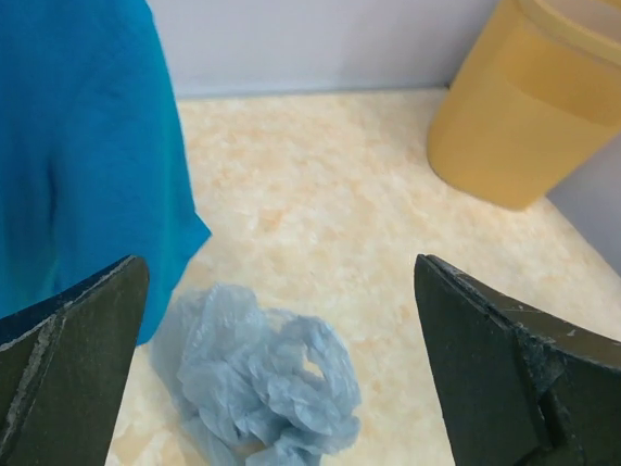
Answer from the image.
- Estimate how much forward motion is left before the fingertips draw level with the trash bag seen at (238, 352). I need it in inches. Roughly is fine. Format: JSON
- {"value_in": 3}
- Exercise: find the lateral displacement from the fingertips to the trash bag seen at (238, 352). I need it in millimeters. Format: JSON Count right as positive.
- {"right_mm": -35}
